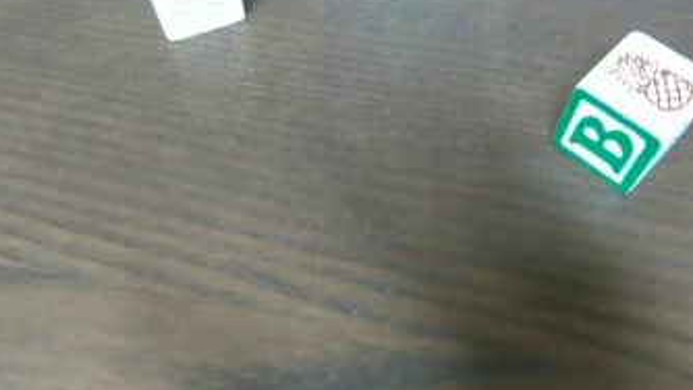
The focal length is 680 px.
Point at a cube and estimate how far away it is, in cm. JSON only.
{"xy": [644, 92], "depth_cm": 19.2}
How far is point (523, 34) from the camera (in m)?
0.243
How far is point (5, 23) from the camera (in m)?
0.252
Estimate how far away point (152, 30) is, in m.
0.249
